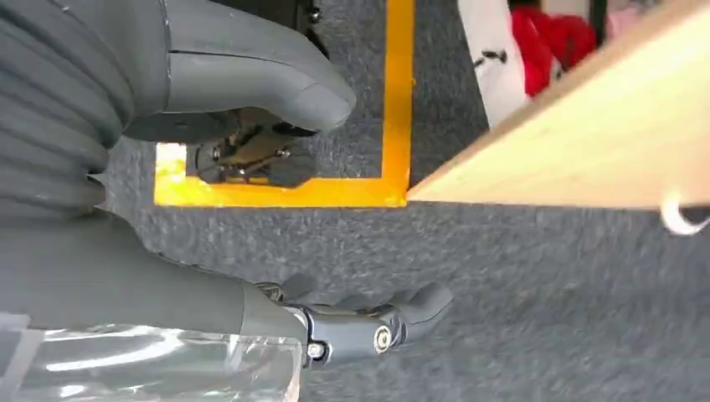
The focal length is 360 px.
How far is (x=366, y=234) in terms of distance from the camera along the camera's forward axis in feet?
2.51

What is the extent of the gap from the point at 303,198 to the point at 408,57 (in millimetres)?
395

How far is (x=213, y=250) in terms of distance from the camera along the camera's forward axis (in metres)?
0.75

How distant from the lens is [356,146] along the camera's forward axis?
787mm

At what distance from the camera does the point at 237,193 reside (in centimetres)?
76.2

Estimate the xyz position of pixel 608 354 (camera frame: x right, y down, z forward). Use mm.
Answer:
(556, 333, 789)

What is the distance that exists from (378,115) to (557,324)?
1.976 ft

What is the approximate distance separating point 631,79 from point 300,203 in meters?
0.62

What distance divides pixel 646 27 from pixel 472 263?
2.120 ft

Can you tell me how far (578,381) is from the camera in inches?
30.60

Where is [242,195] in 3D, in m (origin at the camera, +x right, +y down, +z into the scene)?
(-0.238, -0.017, 0.762)

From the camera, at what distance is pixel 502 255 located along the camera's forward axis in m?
0.79

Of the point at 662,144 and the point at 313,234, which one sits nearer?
the point at 662,144

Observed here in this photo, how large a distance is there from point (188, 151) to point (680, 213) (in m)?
1.08

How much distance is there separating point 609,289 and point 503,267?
0.25 meters

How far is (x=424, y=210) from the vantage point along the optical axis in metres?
0.78

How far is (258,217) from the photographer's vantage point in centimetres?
75.9

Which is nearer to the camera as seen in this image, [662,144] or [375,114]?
[662,144]

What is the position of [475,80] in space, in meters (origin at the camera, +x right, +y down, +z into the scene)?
(0.272, -0.279, 0.820)

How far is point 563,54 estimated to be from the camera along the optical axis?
2.302ft
